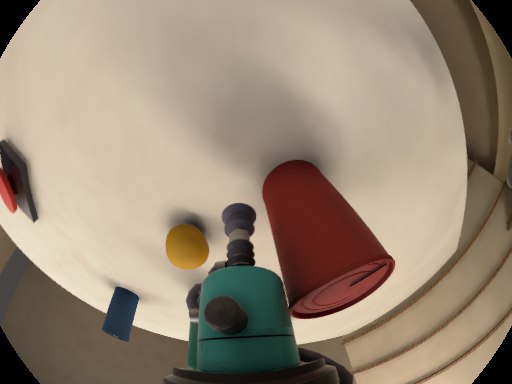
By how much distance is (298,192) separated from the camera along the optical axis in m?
0.118

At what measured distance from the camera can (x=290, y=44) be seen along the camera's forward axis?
0.347 feet

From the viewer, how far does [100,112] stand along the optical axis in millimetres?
111

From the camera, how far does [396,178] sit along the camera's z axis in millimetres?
188

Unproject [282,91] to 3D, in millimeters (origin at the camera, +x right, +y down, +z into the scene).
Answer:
(22, -84, 128)

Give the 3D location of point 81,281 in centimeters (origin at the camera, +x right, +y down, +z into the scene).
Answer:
(-52.2, 26.8, 27.9)

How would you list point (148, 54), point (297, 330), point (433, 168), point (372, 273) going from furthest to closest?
point (297, 330), point (433, 168), point (148, 54), point (372, 273)

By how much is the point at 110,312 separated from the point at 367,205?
1.712 ft

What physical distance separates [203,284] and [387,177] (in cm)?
23.8

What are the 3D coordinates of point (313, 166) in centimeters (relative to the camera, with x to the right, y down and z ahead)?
(5.5, -2.4, 15.8)

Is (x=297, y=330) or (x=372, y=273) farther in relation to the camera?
(x=297, y=330)

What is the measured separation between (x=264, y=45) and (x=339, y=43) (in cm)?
7.1

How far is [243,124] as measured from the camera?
0.140 metres

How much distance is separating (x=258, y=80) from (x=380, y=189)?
0.201 meters

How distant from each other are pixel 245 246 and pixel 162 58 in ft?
0.523

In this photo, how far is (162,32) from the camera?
3.40 inches

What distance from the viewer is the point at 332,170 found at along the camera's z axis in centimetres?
17.2

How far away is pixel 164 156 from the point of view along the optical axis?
14.6 cm

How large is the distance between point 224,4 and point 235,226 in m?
0.177

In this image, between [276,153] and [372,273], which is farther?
[276,153]

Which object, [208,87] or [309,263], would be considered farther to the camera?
[208,87]

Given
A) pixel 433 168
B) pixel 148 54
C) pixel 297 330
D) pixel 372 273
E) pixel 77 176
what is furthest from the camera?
pixel 297 330

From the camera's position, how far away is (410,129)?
15.1 cm
